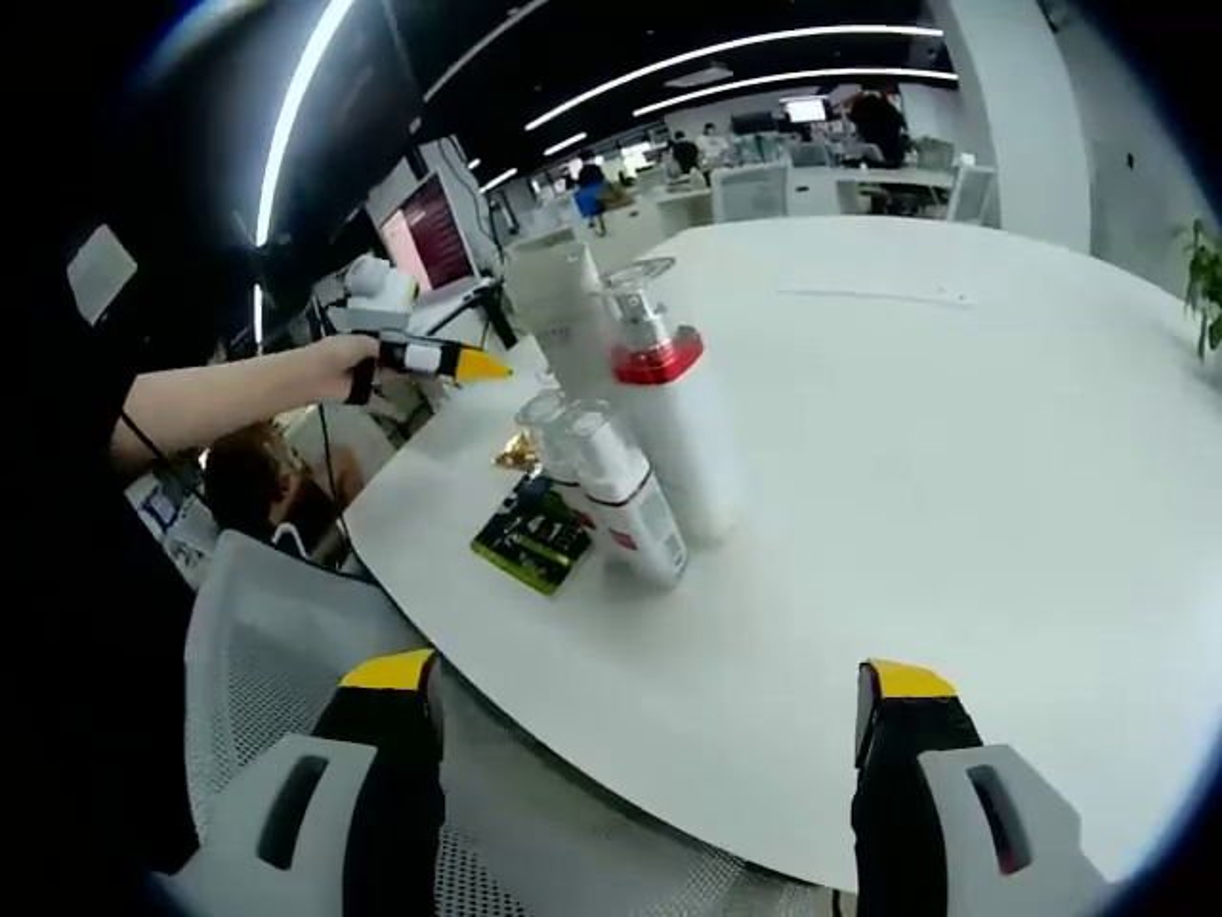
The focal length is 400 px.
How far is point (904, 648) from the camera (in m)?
0.157
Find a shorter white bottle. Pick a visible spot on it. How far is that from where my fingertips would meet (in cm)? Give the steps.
Where the fingertips would meet: at (671, 638), depth ~ 12.8 cm
Shorter white bottle: at (617, 478), depth ~ 17.7 cm
Ahead = object depth - fingertip depth = 17.7 - 12.8 = 4.9 cm
Right of the fingertips ~ -2.0 cm
Down from the fingertips ~ -5.4 cm
Straight-line distance = sqrt(ahead**2 + right**2 + down**2) = sqrt(4.9**2 + (-2.0)**2 + (-5.4)**2) = 7.6 cm
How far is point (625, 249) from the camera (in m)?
2.535
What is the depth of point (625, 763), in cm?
16.5
